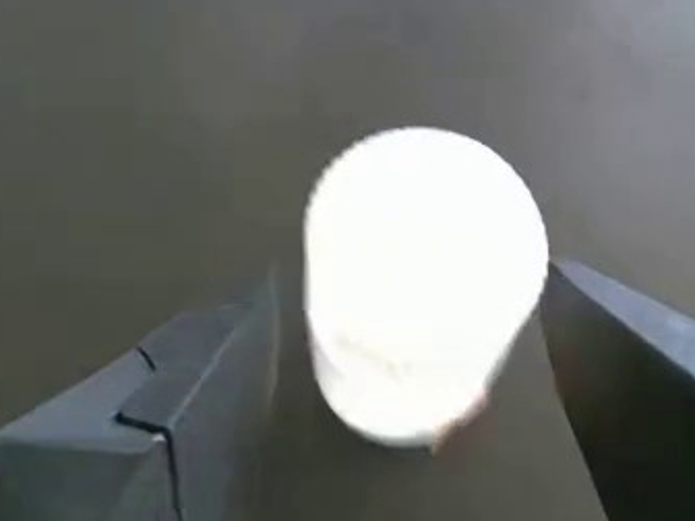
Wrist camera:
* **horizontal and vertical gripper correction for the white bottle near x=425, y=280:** 0.2 cm to the left; 1.4 cm up
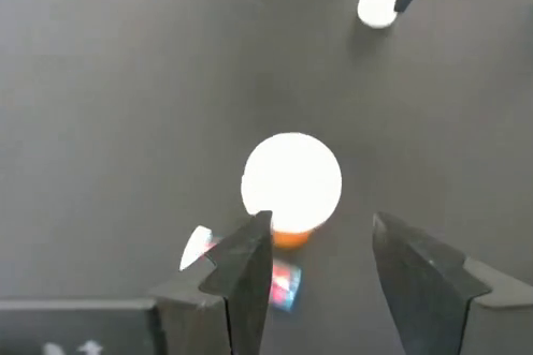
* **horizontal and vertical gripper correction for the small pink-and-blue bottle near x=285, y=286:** 1.5 cm to the left; 7.0 cm down
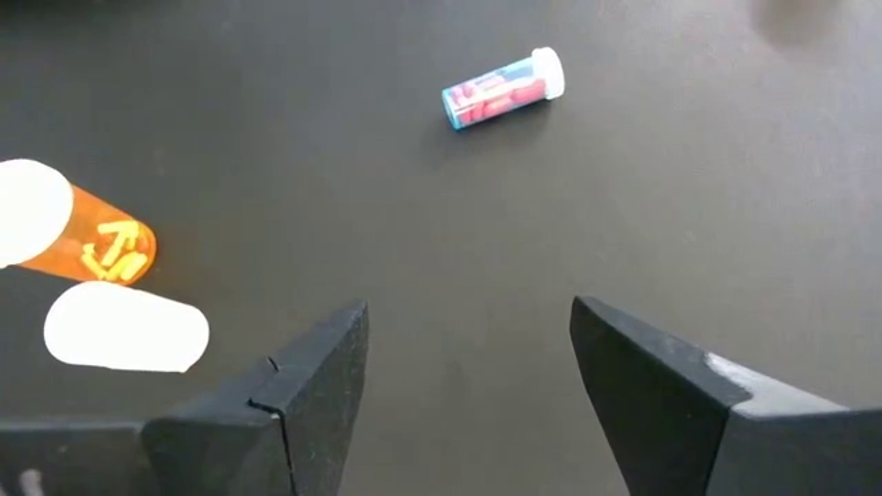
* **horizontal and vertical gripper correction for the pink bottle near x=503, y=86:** 2.4 cm to the right; 5.2 cm up
